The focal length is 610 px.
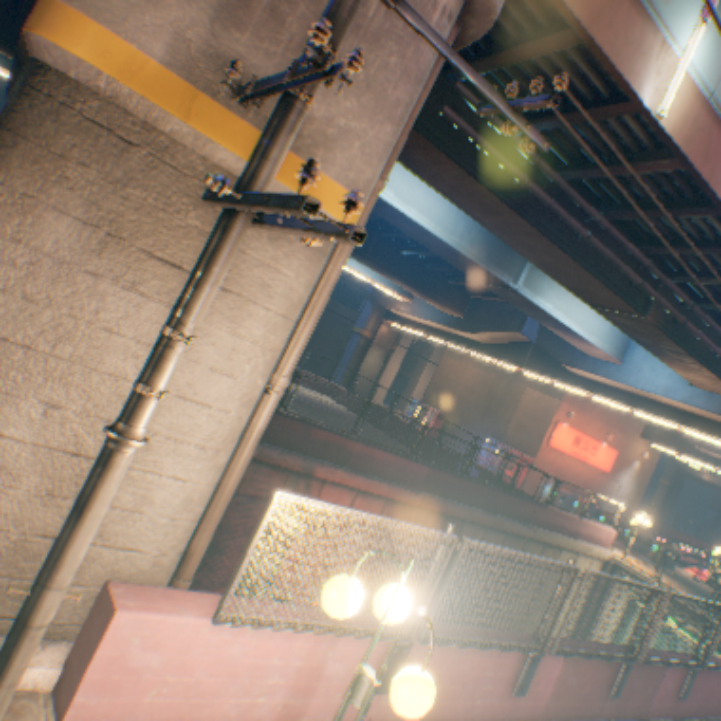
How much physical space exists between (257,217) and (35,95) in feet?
7.72

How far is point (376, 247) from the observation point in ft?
99.8

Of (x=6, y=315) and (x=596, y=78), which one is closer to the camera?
(x=6, y=315)

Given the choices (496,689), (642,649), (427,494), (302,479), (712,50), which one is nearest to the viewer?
(496,689)

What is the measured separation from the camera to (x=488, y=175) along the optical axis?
12475 mm

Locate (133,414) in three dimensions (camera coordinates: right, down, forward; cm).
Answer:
(-149, 36, 446)

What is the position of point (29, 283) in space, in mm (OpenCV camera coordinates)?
(-2701, -656, 5614)

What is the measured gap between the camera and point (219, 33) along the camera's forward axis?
225 inches

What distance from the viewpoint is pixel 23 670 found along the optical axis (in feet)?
14.9

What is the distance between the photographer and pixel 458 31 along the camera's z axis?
7317 millimetres

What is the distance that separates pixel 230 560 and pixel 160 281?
13110 millimetres

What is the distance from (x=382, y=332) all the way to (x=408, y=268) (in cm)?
1211

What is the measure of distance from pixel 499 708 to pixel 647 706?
3869 mm

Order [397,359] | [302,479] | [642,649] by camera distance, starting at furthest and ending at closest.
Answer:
[397,359]
[302,479]
[642,649]

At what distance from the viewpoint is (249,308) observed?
6.51m

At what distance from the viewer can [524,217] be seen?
13.2 meters

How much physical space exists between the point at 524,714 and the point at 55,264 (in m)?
7.66

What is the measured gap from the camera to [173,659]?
536 cm

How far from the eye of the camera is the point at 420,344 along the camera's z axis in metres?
63.4

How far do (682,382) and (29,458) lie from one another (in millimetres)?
22016

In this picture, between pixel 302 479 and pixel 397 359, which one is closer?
pixel 302 479

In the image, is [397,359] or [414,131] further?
[397,359]

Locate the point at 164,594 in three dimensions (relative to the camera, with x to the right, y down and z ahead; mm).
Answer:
(-1602, 1980, 5544)
